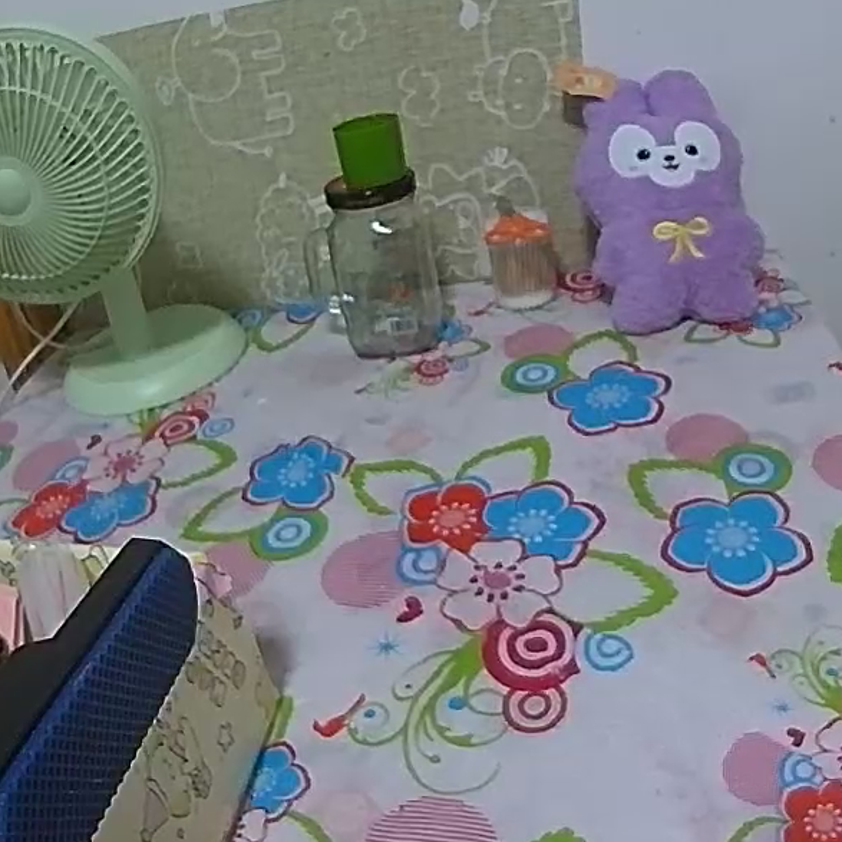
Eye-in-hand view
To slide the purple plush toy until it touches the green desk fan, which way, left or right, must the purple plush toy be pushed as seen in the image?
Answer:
left
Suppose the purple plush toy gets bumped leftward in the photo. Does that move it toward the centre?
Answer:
yes
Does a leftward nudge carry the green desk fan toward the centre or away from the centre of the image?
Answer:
away from the centre
